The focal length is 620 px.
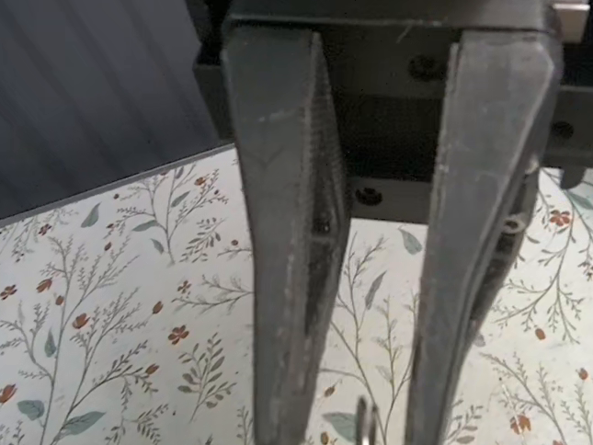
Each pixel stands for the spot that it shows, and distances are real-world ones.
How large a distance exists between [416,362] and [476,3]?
69 millimetres

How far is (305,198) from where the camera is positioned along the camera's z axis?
0.12m

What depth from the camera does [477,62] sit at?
11.6cm

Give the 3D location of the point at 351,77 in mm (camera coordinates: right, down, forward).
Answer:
(13, -31, 137)

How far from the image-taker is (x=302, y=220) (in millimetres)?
120

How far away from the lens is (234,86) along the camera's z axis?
0.13 meters

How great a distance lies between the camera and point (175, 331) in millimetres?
522

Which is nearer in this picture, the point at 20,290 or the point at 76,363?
the point at 76,363

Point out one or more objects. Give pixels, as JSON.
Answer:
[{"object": "small split ring", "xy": [365, 441]}]

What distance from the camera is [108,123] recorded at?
0.72 meters

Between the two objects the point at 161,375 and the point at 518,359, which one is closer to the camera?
the point at 518,359

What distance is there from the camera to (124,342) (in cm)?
53.4

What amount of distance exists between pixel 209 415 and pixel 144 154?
0.37 metres

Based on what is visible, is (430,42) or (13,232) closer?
(430,42)

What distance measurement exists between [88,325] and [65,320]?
26mm

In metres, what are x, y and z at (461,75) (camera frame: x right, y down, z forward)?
(0.033, -0.027, 0.117)

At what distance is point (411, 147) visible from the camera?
0.16 metres
